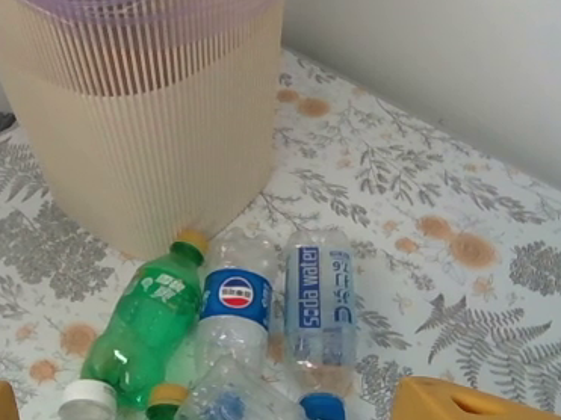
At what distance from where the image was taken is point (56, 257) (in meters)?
0.560

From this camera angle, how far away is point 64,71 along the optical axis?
0.401m

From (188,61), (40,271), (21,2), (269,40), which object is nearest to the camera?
(21,2)

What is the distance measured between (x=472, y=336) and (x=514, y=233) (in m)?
0.131

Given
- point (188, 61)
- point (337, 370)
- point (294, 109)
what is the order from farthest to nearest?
point (294, 109) > point (337, 370) > point (188, 61)

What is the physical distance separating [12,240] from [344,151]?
367 millimetres

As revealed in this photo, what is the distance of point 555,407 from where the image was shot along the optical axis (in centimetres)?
46.9

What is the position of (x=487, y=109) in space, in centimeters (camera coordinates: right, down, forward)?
(23.2, -11.4, 70.5)

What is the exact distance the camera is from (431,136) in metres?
0.693

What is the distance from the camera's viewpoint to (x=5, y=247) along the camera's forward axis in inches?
22.36

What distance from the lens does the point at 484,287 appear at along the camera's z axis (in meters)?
0.544

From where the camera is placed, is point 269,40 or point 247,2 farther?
point 269,40

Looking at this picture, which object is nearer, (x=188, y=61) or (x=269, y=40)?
(x=188, y=61)

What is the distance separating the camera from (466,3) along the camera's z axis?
2.162 feet

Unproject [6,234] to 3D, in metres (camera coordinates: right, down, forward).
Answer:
(-0.279, 0.026, 0.580)

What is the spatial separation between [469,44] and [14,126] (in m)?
0.549

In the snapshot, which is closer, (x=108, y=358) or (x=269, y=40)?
(x=108, y=358)

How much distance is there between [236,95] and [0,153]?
349 millimetres

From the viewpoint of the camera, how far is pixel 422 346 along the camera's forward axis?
502mm

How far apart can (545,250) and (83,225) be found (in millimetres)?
437

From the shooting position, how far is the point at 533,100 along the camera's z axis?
0.659 meters

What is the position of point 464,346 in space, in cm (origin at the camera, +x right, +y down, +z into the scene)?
(14.6, 10.9, 50.2)

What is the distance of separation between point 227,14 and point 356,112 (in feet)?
1.073
